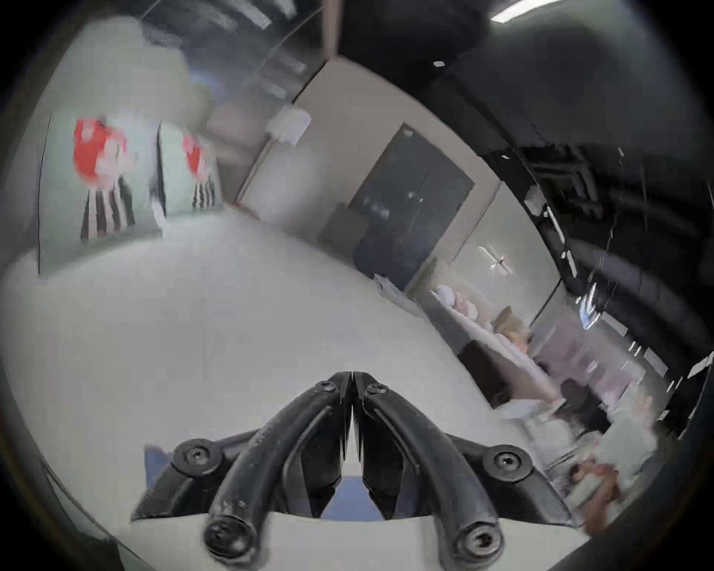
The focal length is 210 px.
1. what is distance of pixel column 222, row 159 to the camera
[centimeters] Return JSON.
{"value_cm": 149}
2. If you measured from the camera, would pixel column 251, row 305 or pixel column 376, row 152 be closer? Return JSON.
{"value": "pixel column 251, row 305"}
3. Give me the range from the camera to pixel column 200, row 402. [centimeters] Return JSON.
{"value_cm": 22}
